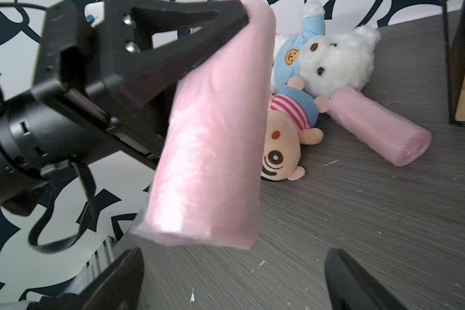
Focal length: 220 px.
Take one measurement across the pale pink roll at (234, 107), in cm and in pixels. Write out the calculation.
True size ≈ 13.1 cm
Edges: (191, 243), (268, 5)
Size in the image = √((268 − 191)² + (243 − 5)²) = 250 px
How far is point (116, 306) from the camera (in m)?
0.07
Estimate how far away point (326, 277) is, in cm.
9.3
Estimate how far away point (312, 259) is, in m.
0.28
